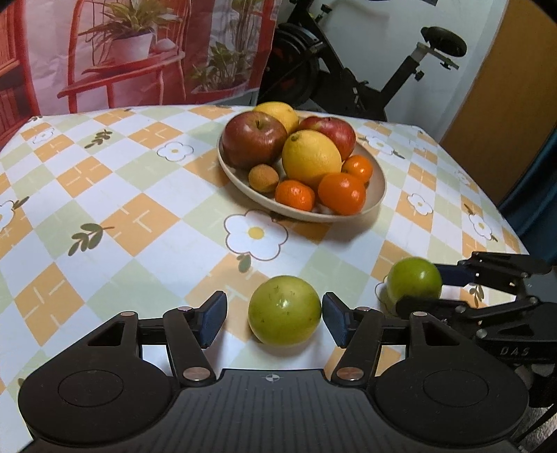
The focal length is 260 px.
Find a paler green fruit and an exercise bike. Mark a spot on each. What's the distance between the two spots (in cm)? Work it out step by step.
Paler green fruit: at (285, 307), depth ~ 14.3 cm
Exercise bike: at (295, 79), depth ~ 114.6 cm
Difference across the image ~ 83.7 cm
Depth difference = 114.6 - 14.3 = 100.3 cm
Distance = sqrt(difference across the image**2 + depth difference**2) = sqrt(83.7**2 + 100.3**2) = 130.6 cm
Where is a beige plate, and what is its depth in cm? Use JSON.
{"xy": [283, 209], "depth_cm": 21.7}
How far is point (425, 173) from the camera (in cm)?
37.5
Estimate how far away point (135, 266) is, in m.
0.182
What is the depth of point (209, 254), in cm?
20.5
